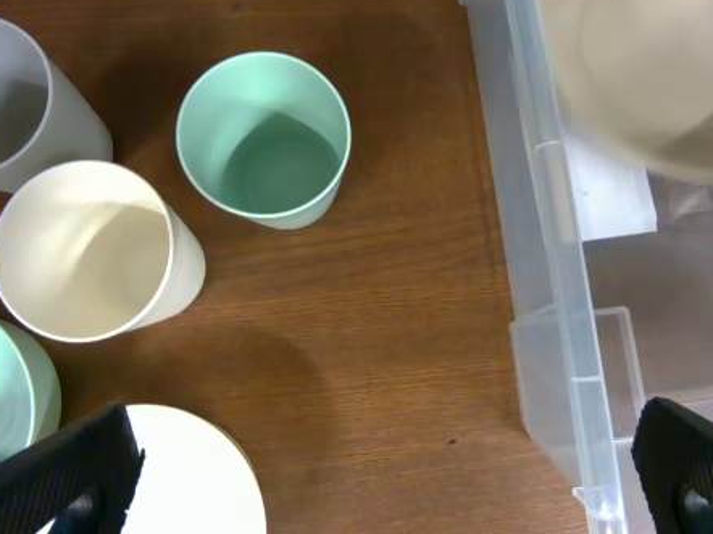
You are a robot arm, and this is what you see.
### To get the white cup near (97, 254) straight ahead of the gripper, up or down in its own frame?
Down

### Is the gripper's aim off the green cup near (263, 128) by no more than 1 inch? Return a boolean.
False

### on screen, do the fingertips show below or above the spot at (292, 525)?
Above

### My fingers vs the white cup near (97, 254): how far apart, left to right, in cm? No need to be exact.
16 centimetres left

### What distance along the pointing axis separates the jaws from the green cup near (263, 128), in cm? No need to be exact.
23 centimetres

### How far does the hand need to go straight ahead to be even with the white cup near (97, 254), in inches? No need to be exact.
7 inches

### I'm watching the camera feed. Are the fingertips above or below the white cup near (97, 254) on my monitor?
Below

